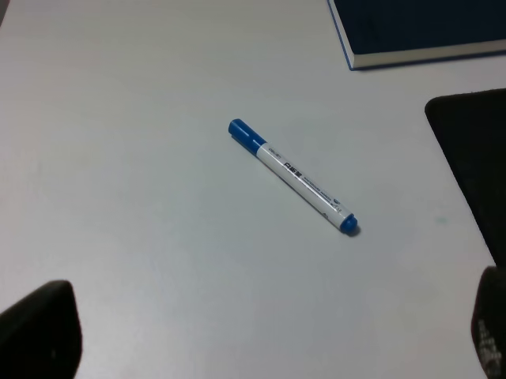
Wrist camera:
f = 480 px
Prompt: The teal notebook near column 419, row 27 — how much sideways and how much up or down to line up? Round it.
Response: right: 16 cm; up: 4 cm

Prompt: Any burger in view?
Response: no

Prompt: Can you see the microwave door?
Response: no

